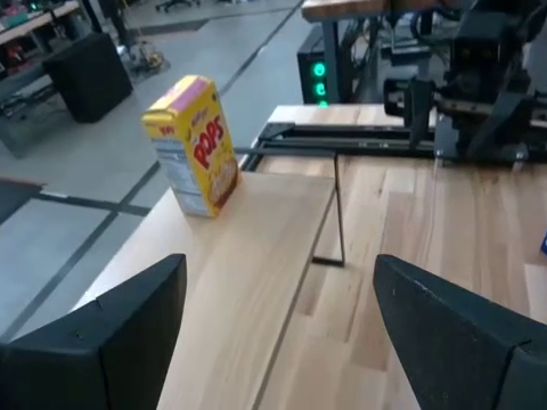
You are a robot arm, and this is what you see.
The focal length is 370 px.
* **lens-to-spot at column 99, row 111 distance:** 318 cm.
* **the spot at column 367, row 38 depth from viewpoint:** 260 cm.
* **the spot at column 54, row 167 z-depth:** 266 cm.
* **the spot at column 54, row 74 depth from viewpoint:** 296 cm.
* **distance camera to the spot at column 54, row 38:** 319 cm.
